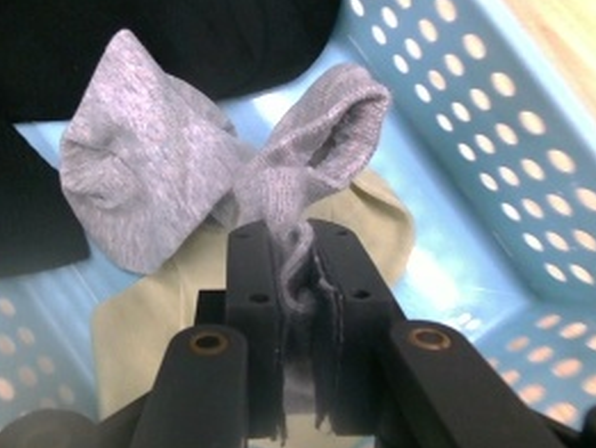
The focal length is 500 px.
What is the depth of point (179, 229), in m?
0.183
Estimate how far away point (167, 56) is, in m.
0.217
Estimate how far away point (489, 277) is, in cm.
22.0
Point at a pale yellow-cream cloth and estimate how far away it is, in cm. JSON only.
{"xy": [138, 318], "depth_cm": 22.2}
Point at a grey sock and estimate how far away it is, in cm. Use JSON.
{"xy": [154, 154], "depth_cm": 18.4}
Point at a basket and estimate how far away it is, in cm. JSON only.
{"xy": [558, 270], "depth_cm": 19.5}
